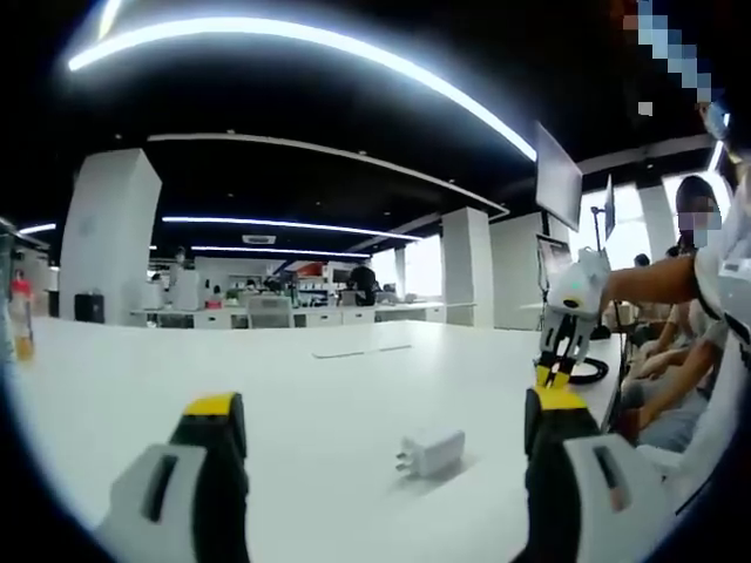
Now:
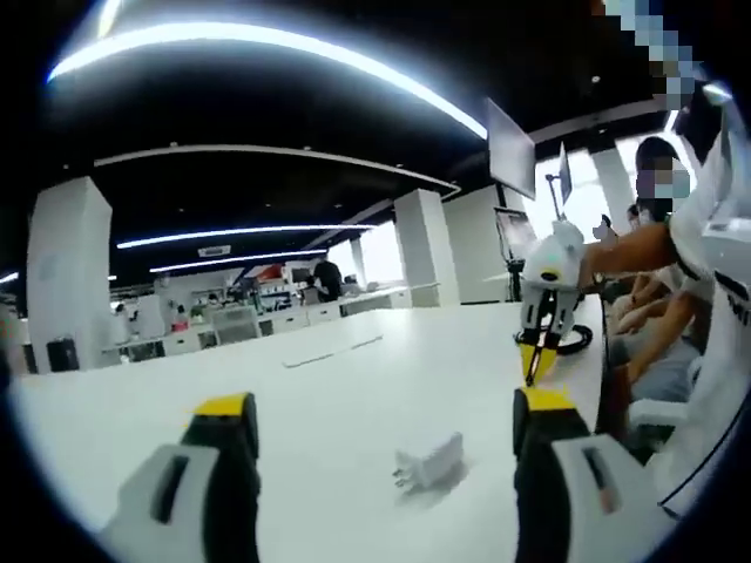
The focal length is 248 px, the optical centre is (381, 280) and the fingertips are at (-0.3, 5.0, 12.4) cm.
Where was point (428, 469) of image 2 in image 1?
[429, 459]
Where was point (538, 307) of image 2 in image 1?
[557, 331]
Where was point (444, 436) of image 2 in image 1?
[448, 432]
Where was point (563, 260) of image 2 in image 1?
[586, 289]
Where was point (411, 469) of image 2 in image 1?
[413, 455]
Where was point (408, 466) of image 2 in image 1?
[412, 451]
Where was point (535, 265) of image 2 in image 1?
[559, 291]
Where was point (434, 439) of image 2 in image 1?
[438, 433]
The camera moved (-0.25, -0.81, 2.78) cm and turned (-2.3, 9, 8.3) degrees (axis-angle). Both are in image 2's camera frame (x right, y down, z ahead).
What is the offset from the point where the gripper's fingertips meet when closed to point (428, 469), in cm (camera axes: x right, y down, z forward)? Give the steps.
Same point in image 1: (429, 459)
Lens distortion: too large to triangulate
Depth by eye ≈ 13.9 cm
Right of the camera ≈ 3.5 cm
Down from the camera ≈ 13.7 cm
Offset = (right, down, depth) - fingertips = (3.5, 13.7, 13.9) - (-0.3, 5.0, 12.4) = (3.8, 8.7, 1.5) cm
Would closing now pinch that exact spot? no
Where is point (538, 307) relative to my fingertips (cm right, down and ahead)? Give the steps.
Same point in image 1: (557, 331)
Lens distortion: too large to triangulate
Depth by eye ≈ 28.3 cm
Right of the camera ≈ 21.0 cm
Down from the camera ≈ 3.6 cm
Offset = (right, down, depth) - fingertips = (21.0, 3.6, 28.3) - (-0.3, 5.0, 12.4) = (21.3, -1.4, 15.9) cm
Would closing now pinch that exact spot? no
